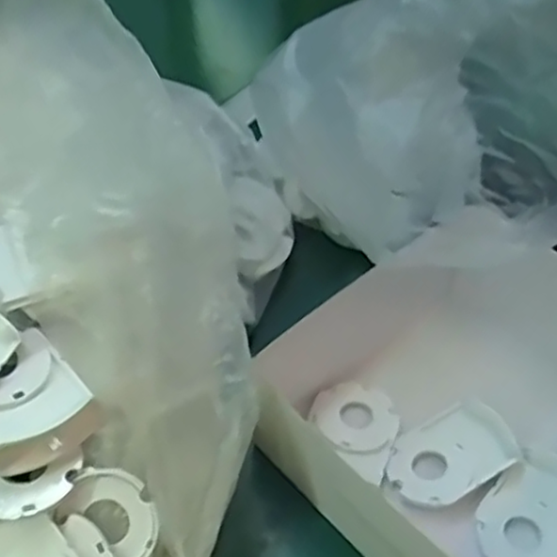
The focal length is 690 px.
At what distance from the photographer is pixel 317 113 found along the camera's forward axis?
0.41 meters

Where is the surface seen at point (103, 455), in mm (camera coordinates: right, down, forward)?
(-87, 89, 349)

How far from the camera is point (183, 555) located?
33.7 centimetres

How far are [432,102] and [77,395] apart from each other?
0.26 m

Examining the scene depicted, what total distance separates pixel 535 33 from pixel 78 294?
326mm

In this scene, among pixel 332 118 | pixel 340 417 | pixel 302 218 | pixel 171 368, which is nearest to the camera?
pixel 171 368

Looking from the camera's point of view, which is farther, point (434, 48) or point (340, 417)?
point (340, 417)

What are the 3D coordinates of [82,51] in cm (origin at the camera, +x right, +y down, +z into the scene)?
(-12.7, -14.7, 46.5)

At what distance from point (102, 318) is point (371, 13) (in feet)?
0.76

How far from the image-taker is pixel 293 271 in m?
0.59

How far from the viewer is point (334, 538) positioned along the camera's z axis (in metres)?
0.41

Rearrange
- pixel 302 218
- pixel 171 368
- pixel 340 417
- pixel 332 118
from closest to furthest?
pixel 171 368 < pixel 332 118 < pixel 340 417 < pixel 302 218

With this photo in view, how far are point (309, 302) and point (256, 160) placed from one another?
0.407ft

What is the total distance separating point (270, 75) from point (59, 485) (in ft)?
0.90

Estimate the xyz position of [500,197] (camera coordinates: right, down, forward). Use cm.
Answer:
(16.1, -5.9, 49.9)

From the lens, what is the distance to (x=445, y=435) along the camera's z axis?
441mm

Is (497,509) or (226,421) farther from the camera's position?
(497,509)

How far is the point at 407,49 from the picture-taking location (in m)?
0.40

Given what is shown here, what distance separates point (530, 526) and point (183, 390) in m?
0.23

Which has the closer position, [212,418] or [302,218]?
[212,418]

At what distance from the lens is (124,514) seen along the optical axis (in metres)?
0.35

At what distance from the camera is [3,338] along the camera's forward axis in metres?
0.35

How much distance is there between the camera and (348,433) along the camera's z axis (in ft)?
1.46
